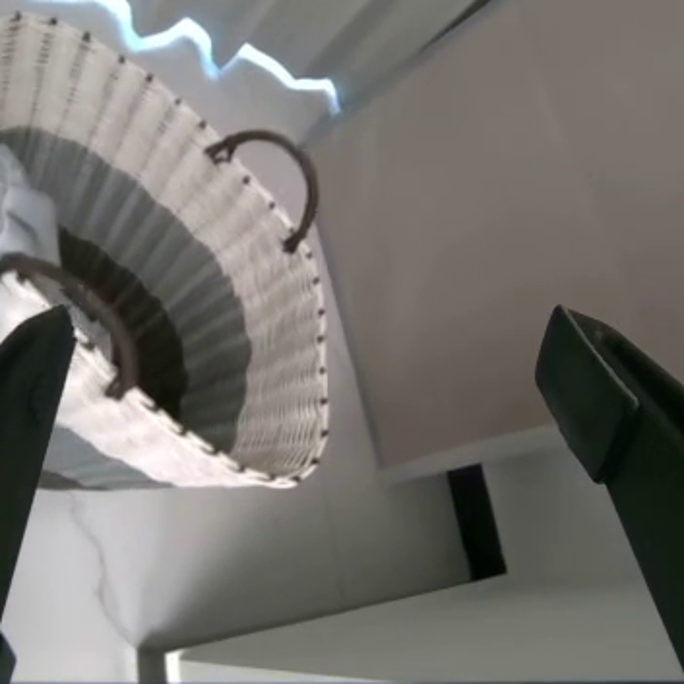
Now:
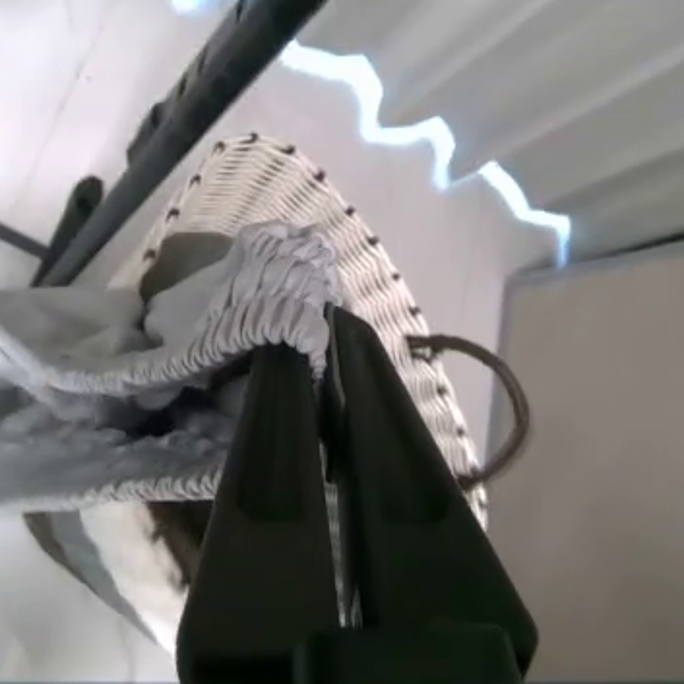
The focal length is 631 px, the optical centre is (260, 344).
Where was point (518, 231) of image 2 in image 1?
[294, 99]
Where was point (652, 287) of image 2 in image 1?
[405, 100]
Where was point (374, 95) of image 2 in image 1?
[123, 8]
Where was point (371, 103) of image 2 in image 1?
[123, 15]
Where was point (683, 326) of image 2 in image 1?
[436, 120]
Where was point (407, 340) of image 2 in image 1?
[206, 150]
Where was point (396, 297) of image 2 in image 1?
[183, 118]
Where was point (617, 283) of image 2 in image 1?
[380, 108]
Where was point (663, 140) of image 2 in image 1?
out of view
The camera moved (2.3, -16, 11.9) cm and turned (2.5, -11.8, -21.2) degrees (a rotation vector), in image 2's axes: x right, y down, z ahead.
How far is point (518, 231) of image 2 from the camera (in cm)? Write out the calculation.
Same point in image 1: (294, 99)
Lens distortion: small
Without the rotation = (294, 99) rotated by (-2.5, 11.8, 21.2) degrees = (509, 173)
Parallax in y = 173 - 231 = -58 px
Pixels from centre = 173 - 344 = -171 px
Depth = (focal length · move down - pixels from centre · move ahead) / parallax = (631 · (-16) - (-171) · 11.9) / (-58) = (-10096 - (-2034.9)) / (-58) = -8061.1 / (-58) = 139.0 cm
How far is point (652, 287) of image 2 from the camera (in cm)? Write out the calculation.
Same point in image 1: (405, 100)
Lens distortion: small
Without the rotation = (405, 100) rotated by (-2.5, 11.8, 21.2) degrees = (627, 209)
Parallax in y = 209 - 287 = -78 px
Pixels from centre = 209 - 344 = -135 px
Depth = (focal length · move down - pixels from centre · move ahead) / parallax = (631 · (-16) - (-135) · 11.9) / (-78) = (-10096 - (-1606.5)) / (-78) = -8489.5 / (-78) = 108.8 cm
